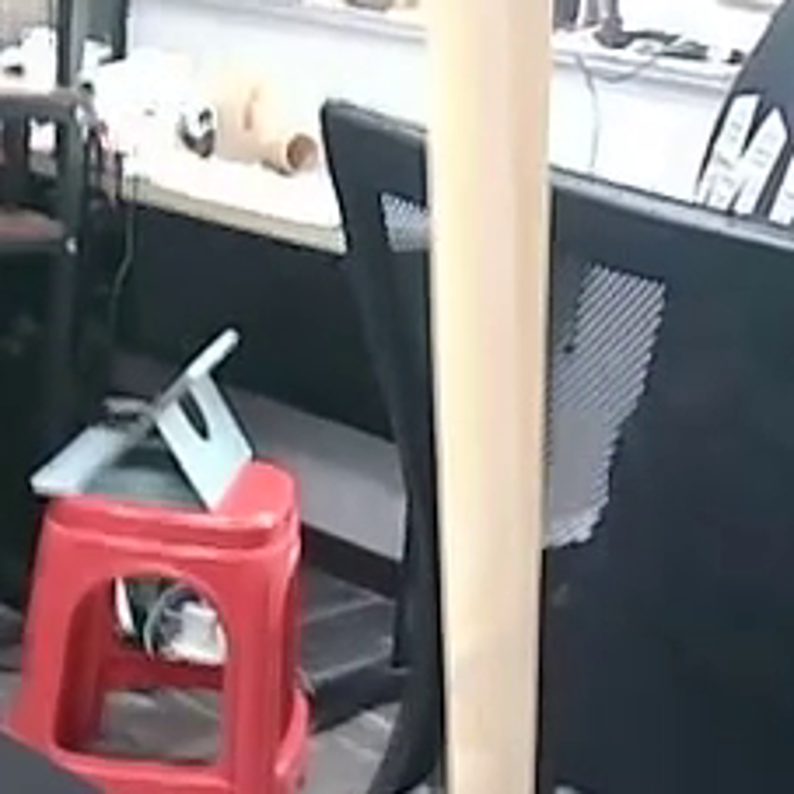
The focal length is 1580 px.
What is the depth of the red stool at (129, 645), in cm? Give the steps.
True size ≈ 21.7 cm
Edges: (27, 631), (294, 670)
Size in the image = √((294 − 27)² + (670 − 631)²) = 270 px
Distance = focal length × true size ÷ size in the image = 1580 × 21.7 ÷ 270 = 127.0 cm
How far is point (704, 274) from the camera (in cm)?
59.1
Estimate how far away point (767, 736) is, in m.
0.668
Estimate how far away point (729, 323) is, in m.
0.595
